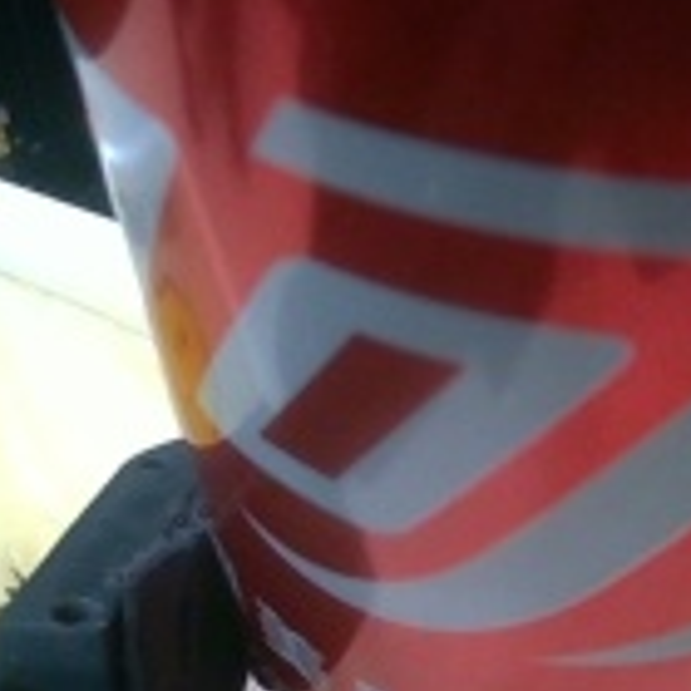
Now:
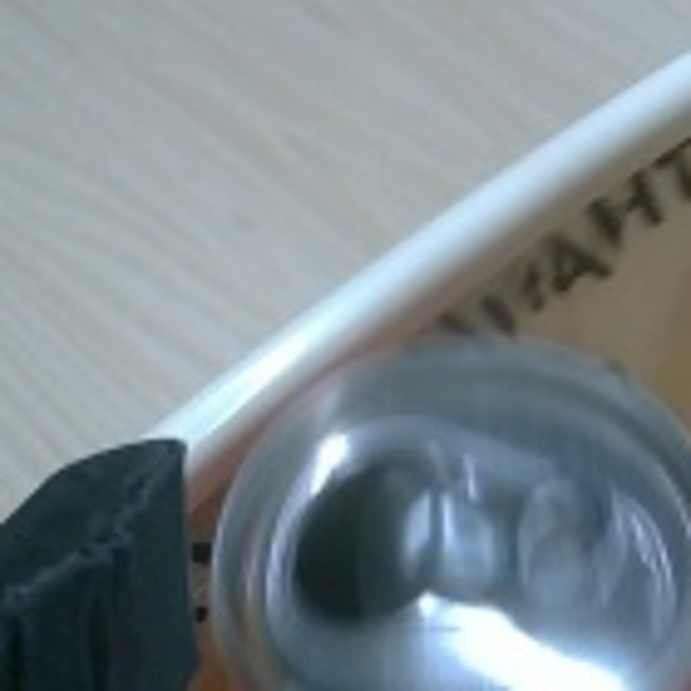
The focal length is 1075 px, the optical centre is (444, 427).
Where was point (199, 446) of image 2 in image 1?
out of view
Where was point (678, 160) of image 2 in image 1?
out of view
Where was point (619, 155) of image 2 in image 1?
out of view
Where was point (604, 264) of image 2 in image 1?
out of view
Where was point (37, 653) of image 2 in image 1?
on the gripper
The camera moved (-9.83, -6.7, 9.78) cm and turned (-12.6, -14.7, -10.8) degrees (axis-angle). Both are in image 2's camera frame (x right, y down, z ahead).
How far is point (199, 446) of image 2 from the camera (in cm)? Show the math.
In image 1: out of view, so can't triangulate
Depth by eye ≈ 13.0 cm
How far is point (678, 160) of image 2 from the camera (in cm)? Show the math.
In image 1: out of view, so can't triangulate
Depth by eye ≈ 17.3 cm
